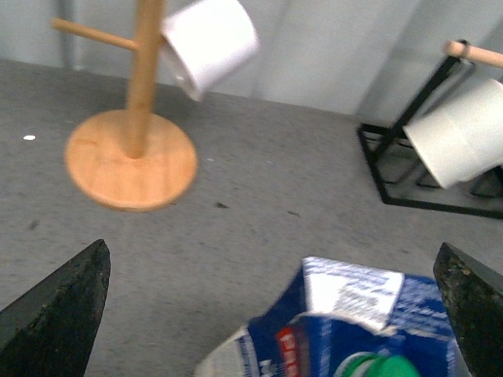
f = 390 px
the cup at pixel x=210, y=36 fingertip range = 0.25 m.
